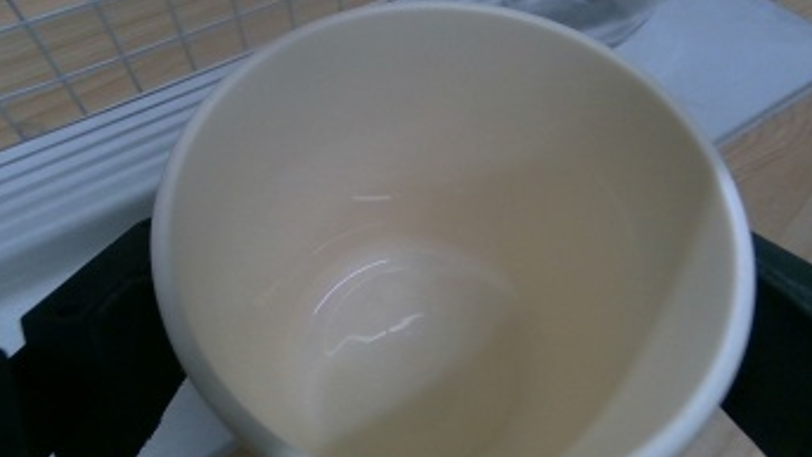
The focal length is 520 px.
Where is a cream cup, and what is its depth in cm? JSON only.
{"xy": [443, 261], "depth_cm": 13.0}
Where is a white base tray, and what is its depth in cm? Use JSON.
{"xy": [17, 226], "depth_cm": 18.8}
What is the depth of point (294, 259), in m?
0.11
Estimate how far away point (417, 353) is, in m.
0.12
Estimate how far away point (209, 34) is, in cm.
26.9
